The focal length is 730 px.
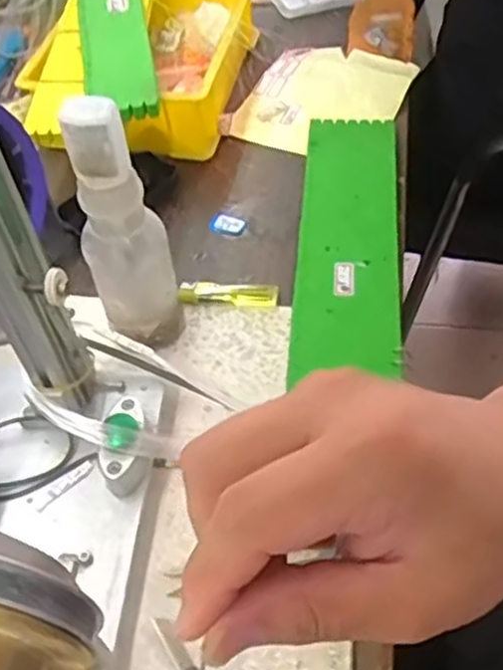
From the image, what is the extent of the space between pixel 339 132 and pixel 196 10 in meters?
0.21

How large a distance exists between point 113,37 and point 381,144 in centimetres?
25.7

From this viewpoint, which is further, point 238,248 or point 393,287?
point 238,248

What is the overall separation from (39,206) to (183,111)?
0.16 metres

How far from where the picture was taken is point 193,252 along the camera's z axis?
2.026ft

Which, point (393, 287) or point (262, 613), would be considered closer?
point (262, 613)

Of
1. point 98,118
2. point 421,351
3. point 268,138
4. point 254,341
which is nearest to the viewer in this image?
point 98,118

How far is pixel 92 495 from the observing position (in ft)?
1.49

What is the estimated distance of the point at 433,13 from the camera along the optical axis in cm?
90.3

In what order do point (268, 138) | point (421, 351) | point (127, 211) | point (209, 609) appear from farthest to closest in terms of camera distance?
point (421, 351)
point (268, 138)
point (127, 211)
point (209, 609)

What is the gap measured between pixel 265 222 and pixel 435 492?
45.8 centimetres

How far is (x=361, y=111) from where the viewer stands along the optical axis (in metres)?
0.72

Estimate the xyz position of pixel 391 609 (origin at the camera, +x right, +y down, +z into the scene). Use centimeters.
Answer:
(4.1, 8.0, 20.9)

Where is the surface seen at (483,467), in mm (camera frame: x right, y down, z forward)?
(66, 37, 203)

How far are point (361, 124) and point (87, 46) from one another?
256mm

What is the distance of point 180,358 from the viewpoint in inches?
21.42

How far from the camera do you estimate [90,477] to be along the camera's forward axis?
46.0 cm

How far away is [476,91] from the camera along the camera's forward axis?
0.83m

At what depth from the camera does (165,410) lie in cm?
51.6

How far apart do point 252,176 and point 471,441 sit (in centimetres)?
49.8

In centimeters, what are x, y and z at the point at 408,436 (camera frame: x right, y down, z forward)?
(4.2, 2.7, 19.4)

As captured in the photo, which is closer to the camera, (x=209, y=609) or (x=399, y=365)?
(x=209, y=609)

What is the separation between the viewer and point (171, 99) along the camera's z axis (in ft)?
2.07
